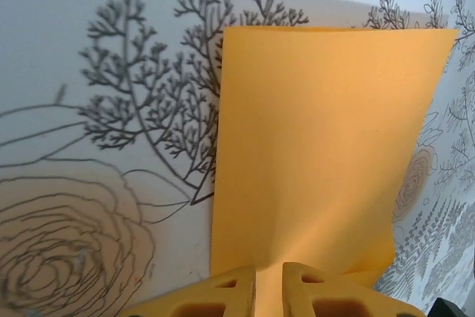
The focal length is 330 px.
[request] Find the gripper displacement, left-right and up-down in the camera view, that aligns it with the orange-yellow paper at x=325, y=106. [inches] Round it.
[reply] Right by 1 in and up by 2 in.
